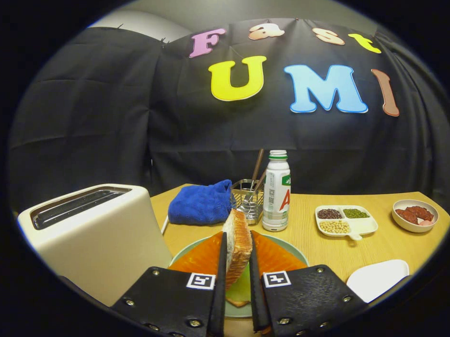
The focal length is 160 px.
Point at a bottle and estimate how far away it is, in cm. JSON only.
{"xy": [276, 202], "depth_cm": 31.0}
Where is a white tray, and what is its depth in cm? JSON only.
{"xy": [363, 226], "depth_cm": 25.0}
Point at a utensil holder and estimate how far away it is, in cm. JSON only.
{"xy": [246, 199], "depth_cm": 39.0}
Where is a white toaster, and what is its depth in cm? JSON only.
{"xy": [118, 250], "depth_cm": 9.7}
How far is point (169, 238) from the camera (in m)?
0.29
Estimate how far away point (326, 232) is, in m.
0.27
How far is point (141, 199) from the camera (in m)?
0.15
